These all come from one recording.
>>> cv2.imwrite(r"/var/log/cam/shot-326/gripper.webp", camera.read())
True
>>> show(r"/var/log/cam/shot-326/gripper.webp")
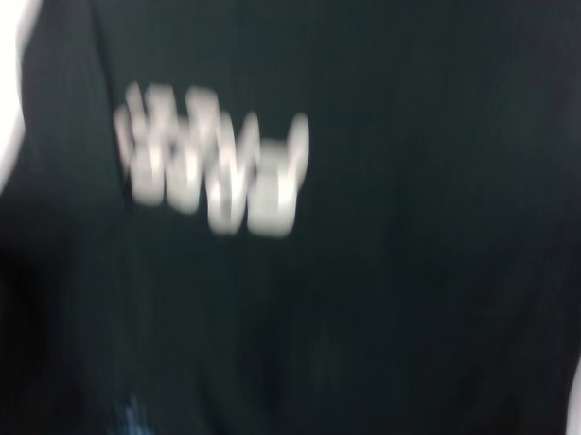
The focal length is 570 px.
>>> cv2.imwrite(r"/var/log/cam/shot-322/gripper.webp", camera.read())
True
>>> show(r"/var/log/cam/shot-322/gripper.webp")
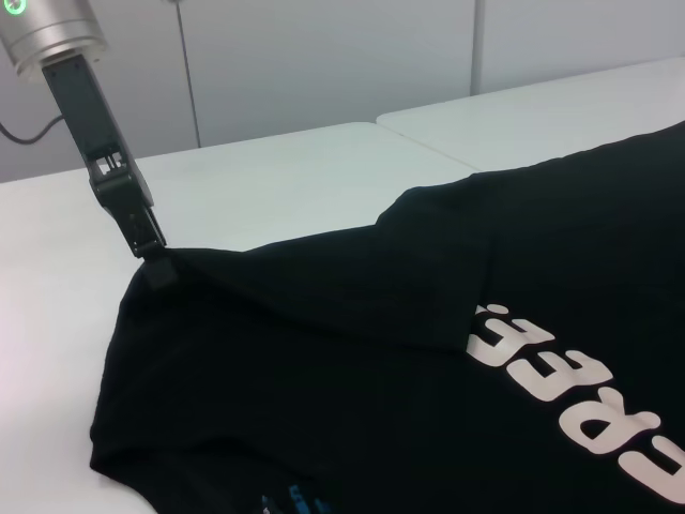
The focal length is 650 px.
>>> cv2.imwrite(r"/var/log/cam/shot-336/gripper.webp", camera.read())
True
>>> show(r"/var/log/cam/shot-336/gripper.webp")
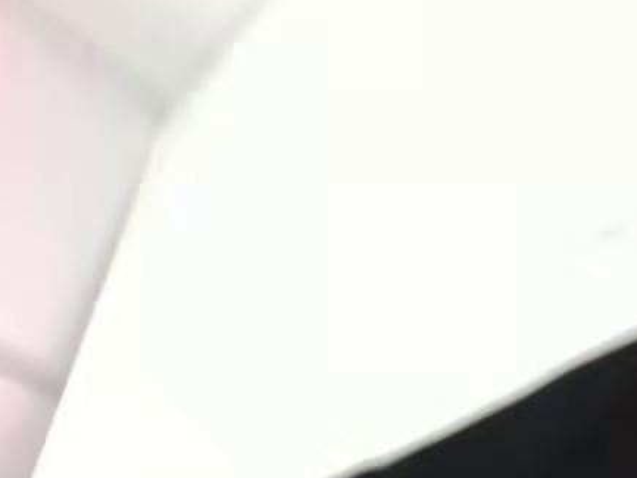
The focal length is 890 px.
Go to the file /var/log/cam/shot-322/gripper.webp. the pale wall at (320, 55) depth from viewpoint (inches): 34.9
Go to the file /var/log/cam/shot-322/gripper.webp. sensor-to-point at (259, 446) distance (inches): 12.4
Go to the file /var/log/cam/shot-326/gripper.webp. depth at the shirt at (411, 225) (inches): 10.1
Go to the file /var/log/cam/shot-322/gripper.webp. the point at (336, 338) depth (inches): 15.6
